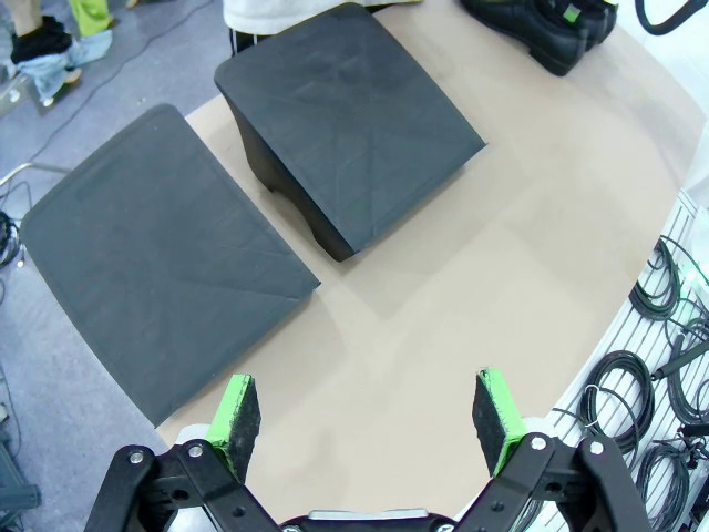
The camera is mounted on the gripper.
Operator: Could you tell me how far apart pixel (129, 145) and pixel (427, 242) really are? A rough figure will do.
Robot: I'd say 35cm.
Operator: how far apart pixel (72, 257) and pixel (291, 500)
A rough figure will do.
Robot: Around 33cm, point to point.
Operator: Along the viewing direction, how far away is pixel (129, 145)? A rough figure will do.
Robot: About 34cm from the camera.
